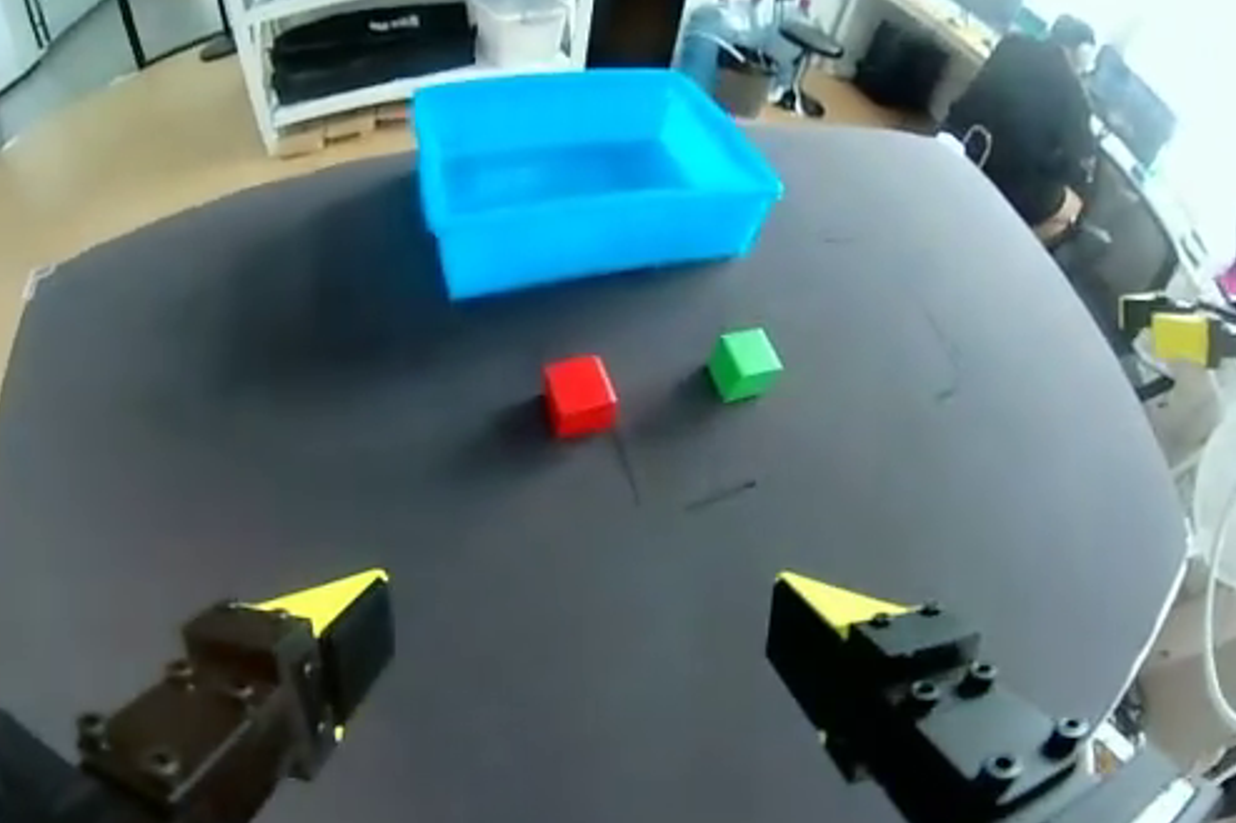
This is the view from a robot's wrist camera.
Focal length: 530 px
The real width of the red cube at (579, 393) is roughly 3.6 cm.
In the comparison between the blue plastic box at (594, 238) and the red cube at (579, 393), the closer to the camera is the red cube.
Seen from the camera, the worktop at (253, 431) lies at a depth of 26.6 cm.
